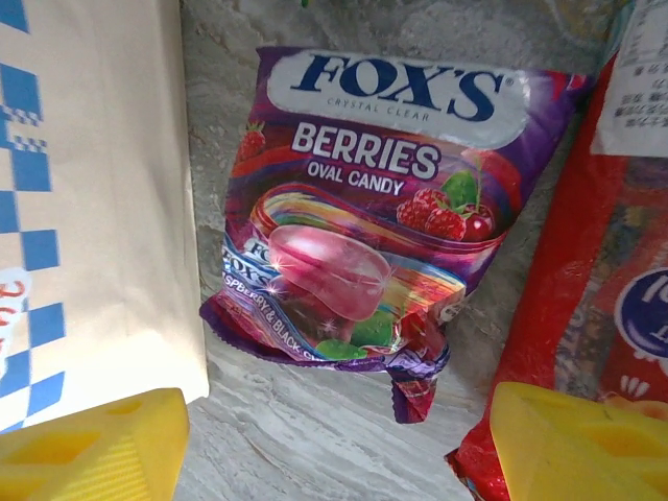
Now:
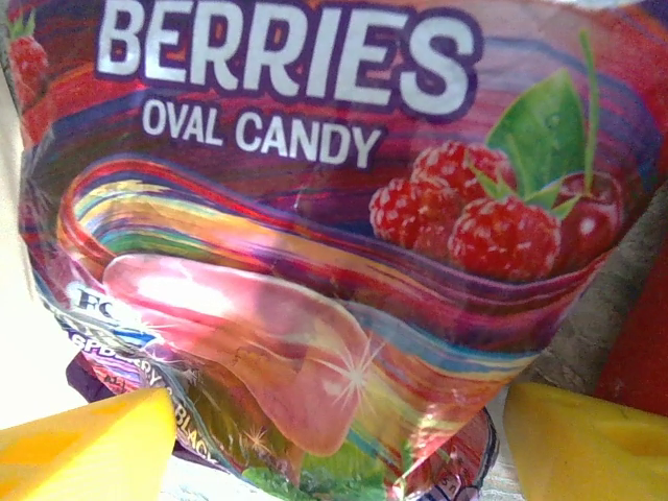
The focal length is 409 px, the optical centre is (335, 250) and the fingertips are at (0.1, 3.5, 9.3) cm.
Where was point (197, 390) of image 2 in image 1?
[291, 310]
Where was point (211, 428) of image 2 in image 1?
[299, 327]
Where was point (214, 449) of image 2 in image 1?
[299, 338]
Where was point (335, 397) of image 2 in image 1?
[372, 294]
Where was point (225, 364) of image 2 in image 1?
[313, 291]
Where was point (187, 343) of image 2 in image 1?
[296, 277]
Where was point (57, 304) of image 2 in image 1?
[236, 251]
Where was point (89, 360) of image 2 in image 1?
[226, 294]
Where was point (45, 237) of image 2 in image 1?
[241, 216]
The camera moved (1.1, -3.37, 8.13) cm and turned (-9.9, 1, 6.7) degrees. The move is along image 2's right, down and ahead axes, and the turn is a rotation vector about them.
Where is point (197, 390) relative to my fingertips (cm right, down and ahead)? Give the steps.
Same point in image 1: (291, 310)
Lens distortion: small
With the camera's turn undone = (291, 310) rotated by (9.9, -1, -6.7) degrees = (287, 244)
Disparity in y = 244 - 390 = -146 px
Pixels from centre = 244 - 250 = -6 px
Depth = (focal length * move down - pixels from centre * move ahead) / disparity = (409 * (-3.37) - (-6) * 8.13) / (-146) = (-1378.33 - (-48.78)) / (-146) = -1329.55 / (-146) = 9.1 cm
Right of the camera = (x - centre x) * depth / focal length = (197 - 335) * 9.1 / 409 = -3.1 cm
Down from the camera = (y - centre y) * depth / focal length = (390 - 250) * 9.1 / 409 = 3.1 cm
Offset = (right, down, depth) - fingertips = (-3.1, 3.1, 9.1) - (0.1, 3.5, 9.3) = (-3.2, -0.4, -0.2) cm
Between the fingers? maybe
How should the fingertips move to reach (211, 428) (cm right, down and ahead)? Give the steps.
Same point in image 1: (299, 327)
Lens distortion: small
With the camera's turn undone = (299, 327) rotated by (9.9, -1, -6.7) degrees = (298, 260)
Disparity in y = 260 - 428 = -168 px
Pixels from centre = 260 - 250 = 10 px
Depth = (focal length * move down - pixels from centre * move ahead) / disparity = (409 * (-3.37) - 10 * 8.13) / (-168) = (-1378.33 - 81.3) / (-168) = -1459.63 / (-168) = 8.7 cm
Right of the camera = (x - centre x) * depth / focal length = (211 - 335) * 8.7 / 409 = -2.6 cm
Down from the camera = (y - centre y) * depth / focal length = (428 - 250) * 8.7 / 409 = 3.8 cm
Offset = (right, down, depth) - fingertips = (-2.6, 3.8, 8.7) - (0.1, 3.5, 9.3) = (-2.7, 0.3, -0.6) cm
Between the fingers? maybe
